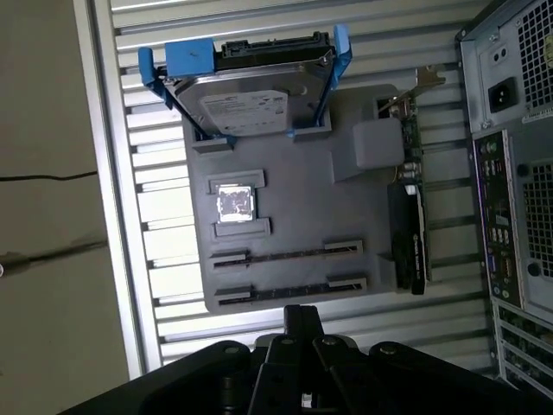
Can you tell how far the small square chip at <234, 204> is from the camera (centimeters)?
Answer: It's about 33 centimeters away.
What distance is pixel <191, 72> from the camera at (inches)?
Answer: That's 7 inches.
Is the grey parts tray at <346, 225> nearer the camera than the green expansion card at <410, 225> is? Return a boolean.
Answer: False
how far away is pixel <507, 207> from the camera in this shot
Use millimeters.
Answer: Close to 296 millimeters.
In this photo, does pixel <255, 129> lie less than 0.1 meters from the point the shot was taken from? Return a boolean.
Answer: False
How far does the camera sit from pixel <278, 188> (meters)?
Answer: Maybe 0.34 meters.
